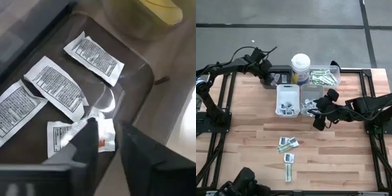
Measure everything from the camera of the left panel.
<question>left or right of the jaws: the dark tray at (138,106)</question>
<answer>From what I can see, right.</answer>
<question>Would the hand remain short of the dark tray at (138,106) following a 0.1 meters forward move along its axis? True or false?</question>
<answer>false</answer>
